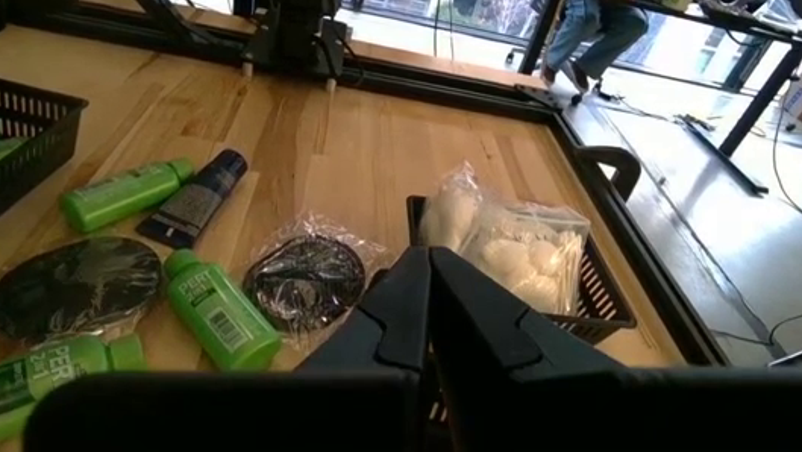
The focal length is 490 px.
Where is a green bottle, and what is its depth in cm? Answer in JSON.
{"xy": [237, 337], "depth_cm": 29.2}
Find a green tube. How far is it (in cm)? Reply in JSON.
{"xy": [109, 200], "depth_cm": 36.3}
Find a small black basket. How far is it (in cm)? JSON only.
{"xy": [38, 116], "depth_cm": 40.9}
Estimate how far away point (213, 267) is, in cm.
33.0
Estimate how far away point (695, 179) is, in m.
2.57
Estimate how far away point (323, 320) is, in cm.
34.1
